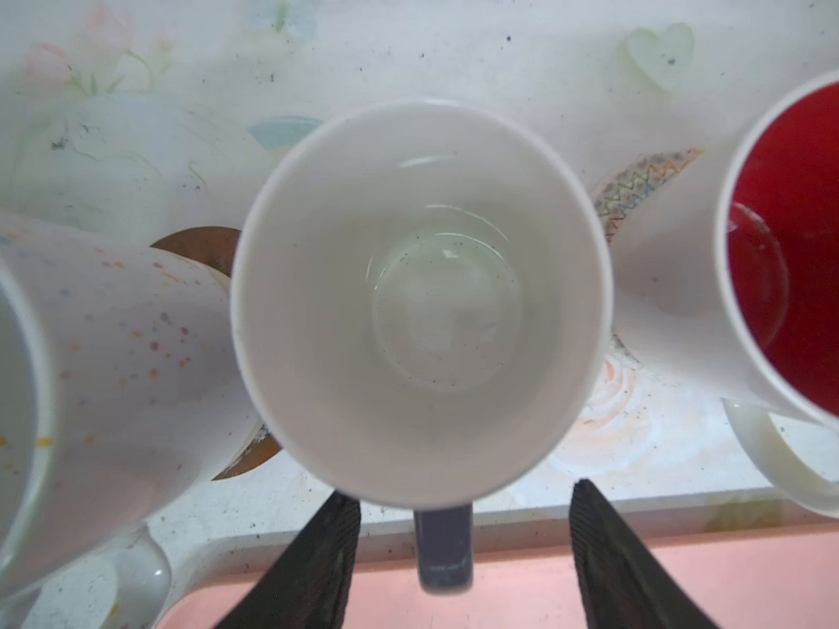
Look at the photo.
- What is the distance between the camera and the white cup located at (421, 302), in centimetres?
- Approximately 16.1 centimetres
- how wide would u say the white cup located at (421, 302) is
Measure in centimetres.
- Approximately 8.4 centimetres
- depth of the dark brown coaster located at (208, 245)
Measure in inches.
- Approximately 6.5 inches
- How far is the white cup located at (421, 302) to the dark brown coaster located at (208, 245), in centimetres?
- Approximately 10.4 centimetres
